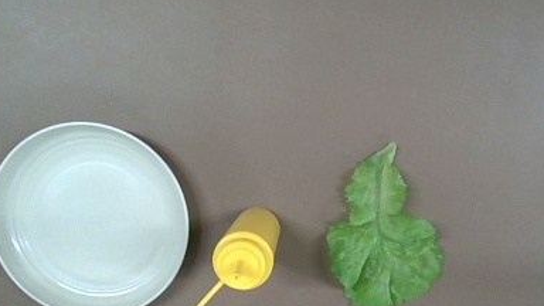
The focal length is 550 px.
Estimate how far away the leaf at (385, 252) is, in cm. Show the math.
True size: about 13.9 cm
Endpoints: (351, 180), (408, 299)
Apparent size = sqrt((408 - 351)^2 + (299 - 180)^2) = 132 px
Depth = focal length * true size / apparent size = 550 * 13.9 / 132 = 57.9 cm
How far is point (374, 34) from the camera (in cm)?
53.8
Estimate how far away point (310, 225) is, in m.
0.57
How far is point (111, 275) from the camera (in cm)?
57.0
